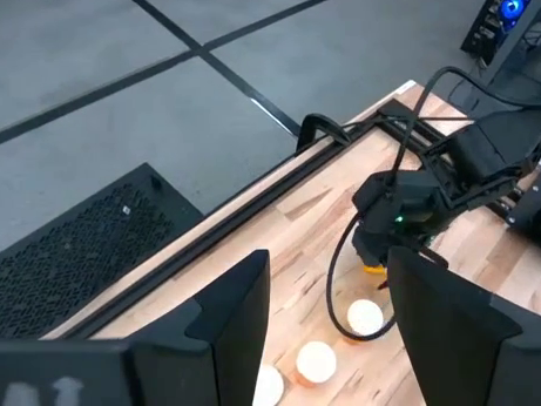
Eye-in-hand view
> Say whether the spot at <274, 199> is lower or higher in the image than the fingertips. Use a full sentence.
The spot at <274, 199> is higher in the image.
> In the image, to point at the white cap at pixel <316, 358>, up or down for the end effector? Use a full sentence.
Per the wrist feed, pointing the jaws at the white cap at pixel <316, 358> needs a move down.
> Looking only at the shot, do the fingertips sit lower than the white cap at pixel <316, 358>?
No.
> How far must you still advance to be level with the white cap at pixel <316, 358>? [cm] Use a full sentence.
Looking down the gripper's axis, the fingertips are behind the white cap at pixel <316, 358> by 26.2 cm.
